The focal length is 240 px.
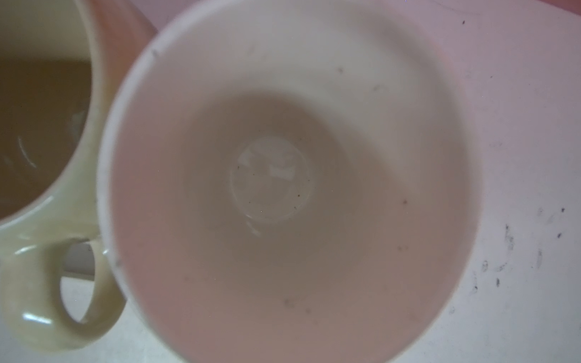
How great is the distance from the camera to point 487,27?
17.4 centimetres

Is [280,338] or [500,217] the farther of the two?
[500,217]

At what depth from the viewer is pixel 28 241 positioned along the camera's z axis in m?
0.07

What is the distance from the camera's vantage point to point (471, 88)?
17.2 cm

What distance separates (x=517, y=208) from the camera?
0.570ft

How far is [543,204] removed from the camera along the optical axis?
0.18m

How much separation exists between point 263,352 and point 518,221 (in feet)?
0.66

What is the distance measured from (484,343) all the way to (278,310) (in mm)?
182

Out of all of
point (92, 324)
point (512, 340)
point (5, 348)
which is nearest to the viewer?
point (92, 324)

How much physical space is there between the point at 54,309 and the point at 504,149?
25.4 centimetres

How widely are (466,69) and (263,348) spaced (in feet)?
0.66

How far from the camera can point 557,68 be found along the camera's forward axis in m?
0.18

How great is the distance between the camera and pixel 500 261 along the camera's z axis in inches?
6.77

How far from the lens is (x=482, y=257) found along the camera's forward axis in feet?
0.56

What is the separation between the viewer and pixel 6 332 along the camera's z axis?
0.14 m

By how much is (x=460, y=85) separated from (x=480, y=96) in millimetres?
16

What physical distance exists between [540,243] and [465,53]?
135 mm

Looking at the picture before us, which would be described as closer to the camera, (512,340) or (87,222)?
(87,222)

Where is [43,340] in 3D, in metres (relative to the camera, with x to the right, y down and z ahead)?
(-0.083, 0.050, 0.075)

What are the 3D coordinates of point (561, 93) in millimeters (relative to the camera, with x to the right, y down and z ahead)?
(189, -57, 178)

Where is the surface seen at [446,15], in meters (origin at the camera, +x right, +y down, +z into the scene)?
(0.106, -0.105, 0.171)

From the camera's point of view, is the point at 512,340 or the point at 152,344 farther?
the point at 512,340

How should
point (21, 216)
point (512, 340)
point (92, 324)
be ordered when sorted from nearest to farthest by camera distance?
point (21, 216)
point (92, 324)
point (512, 340)
